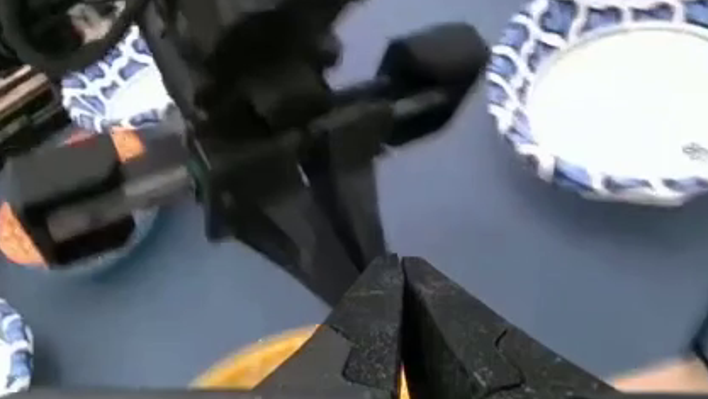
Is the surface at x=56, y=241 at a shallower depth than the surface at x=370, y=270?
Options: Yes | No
No
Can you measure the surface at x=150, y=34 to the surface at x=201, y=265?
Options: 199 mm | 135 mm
199 mm
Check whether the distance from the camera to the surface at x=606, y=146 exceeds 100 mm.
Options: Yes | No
Yes
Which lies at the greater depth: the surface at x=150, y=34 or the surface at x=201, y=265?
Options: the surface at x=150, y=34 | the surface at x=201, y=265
the surface at x=201, y=265
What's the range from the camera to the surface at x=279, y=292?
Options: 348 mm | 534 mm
348 mm
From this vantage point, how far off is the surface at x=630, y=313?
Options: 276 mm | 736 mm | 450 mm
276 mm
